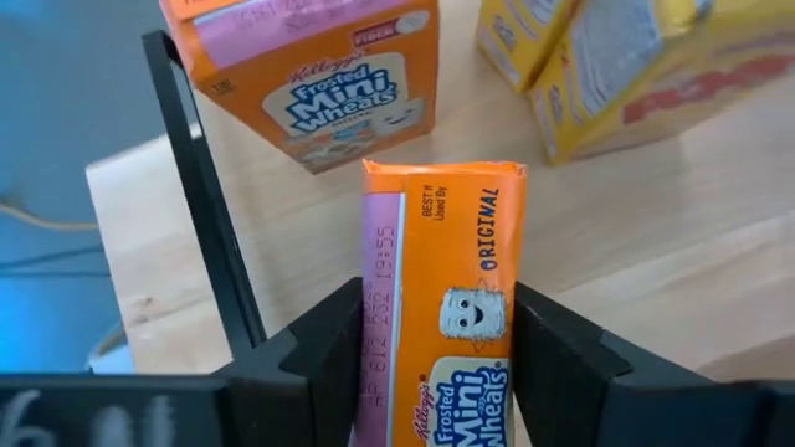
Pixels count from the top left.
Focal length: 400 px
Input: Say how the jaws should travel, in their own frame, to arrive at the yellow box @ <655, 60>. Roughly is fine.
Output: right: 6 cm; up: 6 cm; forward: 2 cm
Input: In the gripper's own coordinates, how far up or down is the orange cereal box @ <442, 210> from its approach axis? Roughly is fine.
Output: up: 3 cm
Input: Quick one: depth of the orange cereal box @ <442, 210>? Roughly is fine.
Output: 8 cm
